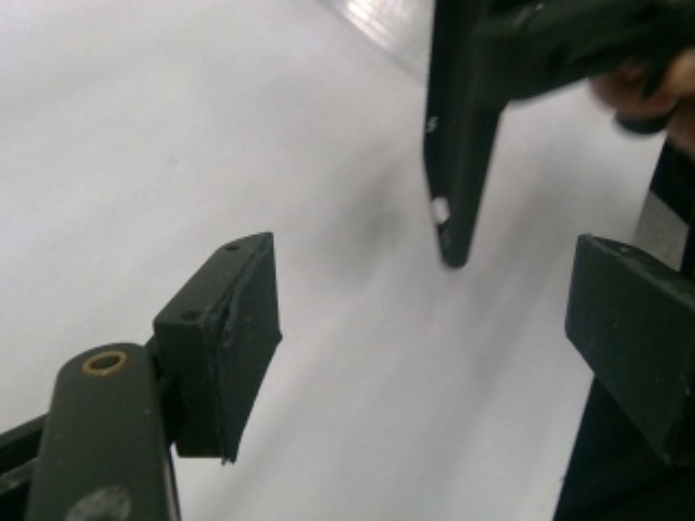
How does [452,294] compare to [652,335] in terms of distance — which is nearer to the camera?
[652,335]

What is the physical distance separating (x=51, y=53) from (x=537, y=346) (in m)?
0.29

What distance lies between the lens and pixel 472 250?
0.27 meters

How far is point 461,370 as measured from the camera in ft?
0.78

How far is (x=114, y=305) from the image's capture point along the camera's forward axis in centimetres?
19.3

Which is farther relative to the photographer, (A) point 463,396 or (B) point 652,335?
(A) point 463,396

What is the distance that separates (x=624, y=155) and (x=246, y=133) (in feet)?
1.03

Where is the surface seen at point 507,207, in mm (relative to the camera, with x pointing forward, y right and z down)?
(301, 104, -35)

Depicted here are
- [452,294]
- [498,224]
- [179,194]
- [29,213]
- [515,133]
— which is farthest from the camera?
[515,133]

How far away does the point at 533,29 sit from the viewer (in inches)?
4.34

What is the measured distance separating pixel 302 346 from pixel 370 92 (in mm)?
172

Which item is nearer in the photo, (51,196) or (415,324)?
(51,196)

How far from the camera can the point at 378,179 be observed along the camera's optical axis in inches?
10.65

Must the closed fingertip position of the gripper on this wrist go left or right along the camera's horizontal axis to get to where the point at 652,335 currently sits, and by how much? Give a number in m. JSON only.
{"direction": "right", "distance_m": 0.036}

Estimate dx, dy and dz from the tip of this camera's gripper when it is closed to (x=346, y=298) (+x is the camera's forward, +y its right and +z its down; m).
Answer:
(0.121, -0.017, 0.017)

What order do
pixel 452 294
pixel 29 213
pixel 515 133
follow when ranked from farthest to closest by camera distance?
pixel 515 133 → pixel 452 294 → pixel 29 213

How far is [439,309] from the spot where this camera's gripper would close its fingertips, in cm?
14.3

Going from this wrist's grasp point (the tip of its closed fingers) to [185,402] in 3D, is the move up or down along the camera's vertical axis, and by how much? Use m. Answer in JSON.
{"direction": "down", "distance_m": 0.019}

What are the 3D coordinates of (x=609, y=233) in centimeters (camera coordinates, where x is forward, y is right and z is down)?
(32.9, 18.9, -2.0)

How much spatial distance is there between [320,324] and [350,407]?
1.56 inches

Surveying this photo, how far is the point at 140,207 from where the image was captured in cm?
21.3

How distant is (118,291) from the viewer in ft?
0.64

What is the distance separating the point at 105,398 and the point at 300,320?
0.16 meters

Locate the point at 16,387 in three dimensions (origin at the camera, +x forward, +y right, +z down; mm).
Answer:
(170, -115, 44)

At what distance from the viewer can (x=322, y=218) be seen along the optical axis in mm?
245

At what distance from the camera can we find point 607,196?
0.35 metres

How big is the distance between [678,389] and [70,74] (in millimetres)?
264
